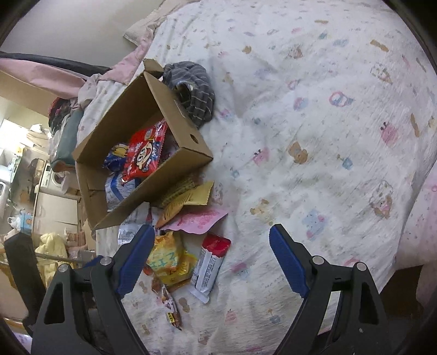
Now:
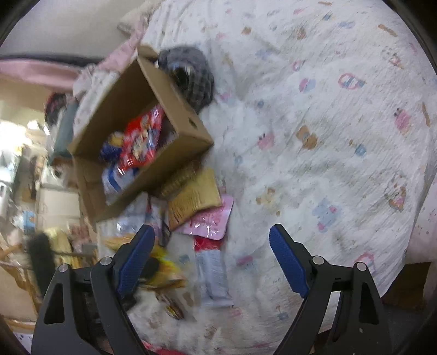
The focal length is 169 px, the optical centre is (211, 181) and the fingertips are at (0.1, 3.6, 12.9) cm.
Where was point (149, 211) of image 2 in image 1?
[150, 220]
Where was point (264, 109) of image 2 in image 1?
[260, 126]
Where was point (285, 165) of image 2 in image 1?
[278, 178]
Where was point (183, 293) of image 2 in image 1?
[179, 299]
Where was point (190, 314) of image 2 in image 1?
[185, 320]
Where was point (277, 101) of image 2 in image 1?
[273, 119]
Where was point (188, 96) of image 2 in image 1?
[190, 112]
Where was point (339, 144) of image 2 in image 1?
[328, 158]
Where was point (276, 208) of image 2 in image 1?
[269, 218]
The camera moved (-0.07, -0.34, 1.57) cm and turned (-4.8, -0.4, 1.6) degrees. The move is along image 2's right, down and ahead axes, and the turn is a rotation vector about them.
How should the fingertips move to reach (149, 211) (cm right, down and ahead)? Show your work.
In image 1: (150, 220)
Lens distortion: small
Corrected for the turn = (150, 220) rotated by (4.8, 0.4, -1.6) degrees = (153, 207)
Parallax in x = 153 - 149 = 4 px, too small to triangulate
Depth by eye ≈ 26.6 cm
Right of the camera ≈ -10.4 cm
Down from the camera ≈ 5.0 cm
From the fingertips = (right, down, depth) - fingertips = (-10.4, 5.0, 26.6) - (0.1, 3.6, 12.9) = (-10.5, 1.4, 13.7) cm
Is that point where the fingertips would close? no
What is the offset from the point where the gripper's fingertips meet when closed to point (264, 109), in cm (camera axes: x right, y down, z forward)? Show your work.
In image 1: (260, 126)
Lens distortion: too large to triangulate
Depth by eye ≈ 19.5 cm
Right of the camera ≈ 6.8 cm
Down from the camera ≈ -9.3 cm
From the fingertips = (right, down, depth) - fingertips = (6.8, -9.3, 19.5) - (0.1, 3.6, 12.9) = (6.7, -12.9, 6.6) cm
Is that point where the fingertips would close? no
